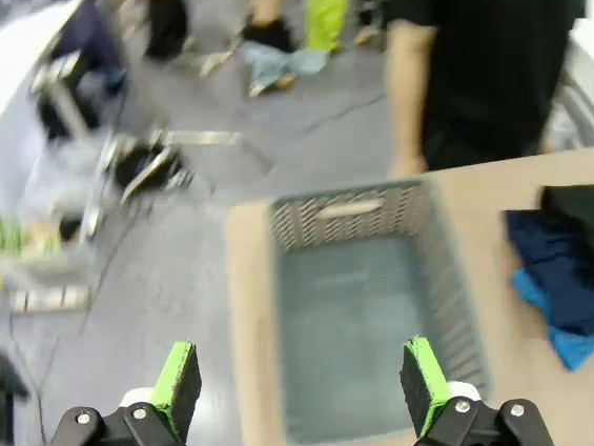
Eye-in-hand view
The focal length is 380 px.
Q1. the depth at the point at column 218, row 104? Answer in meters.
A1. 2.13

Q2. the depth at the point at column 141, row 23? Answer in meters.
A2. 2.80

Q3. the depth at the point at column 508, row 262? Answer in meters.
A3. 0.54

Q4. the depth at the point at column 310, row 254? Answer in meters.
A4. 0.57

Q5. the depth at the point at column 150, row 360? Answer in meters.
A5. 1.34

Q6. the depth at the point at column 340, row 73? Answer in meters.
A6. 2.21

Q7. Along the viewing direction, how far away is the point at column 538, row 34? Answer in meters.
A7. 0.56

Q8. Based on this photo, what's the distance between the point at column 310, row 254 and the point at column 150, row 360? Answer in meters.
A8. 1.08

